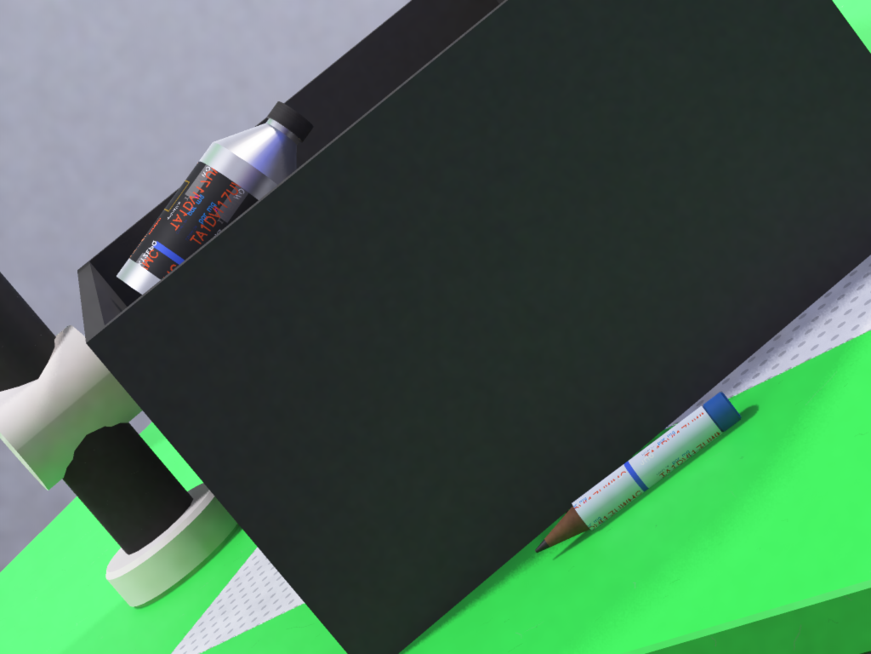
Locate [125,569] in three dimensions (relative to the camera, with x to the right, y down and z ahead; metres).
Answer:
(-0.229, 0.178, 1.487)

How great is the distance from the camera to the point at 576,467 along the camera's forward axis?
1025mm

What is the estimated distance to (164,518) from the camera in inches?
58.96

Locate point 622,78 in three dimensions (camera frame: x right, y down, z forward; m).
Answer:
(0.094, -0.124, 1.011)

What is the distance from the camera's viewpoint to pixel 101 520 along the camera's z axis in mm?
1506

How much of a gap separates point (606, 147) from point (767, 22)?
0.345 ft

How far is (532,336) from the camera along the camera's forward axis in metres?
1.014

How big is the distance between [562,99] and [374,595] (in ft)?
0.870

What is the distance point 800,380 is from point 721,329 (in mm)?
84

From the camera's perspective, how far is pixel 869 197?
1.041 metres

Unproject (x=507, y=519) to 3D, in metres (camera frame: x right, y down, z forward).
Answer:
(0.036, 0.097, 1.020)

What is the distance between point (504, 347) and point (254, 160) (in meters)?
0.389

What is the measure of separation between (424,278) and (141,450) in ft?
1.828

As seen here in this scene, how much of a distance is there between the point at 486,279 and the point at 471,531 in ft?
0.418

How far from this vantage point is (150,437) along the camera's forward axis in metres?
2.194

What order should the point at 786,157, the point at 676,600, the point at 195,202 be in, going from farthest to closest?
1. the point at 195,202
2. the point at 786,157
3. the point at 676,600

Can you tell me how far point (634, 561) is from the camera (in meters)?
0.904

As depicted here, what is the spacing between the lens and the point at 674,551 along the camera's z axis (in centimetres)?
88.2

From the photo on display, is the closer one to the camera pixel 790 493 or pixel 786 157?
pixel 790 493

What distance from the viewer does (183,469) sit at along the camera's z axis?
1.887m

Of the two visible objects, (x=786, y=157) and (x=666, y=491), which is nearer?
(x=666, y=491)

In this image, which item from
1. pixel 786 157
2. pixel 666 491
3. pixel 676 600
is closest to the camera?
pixel 676 600
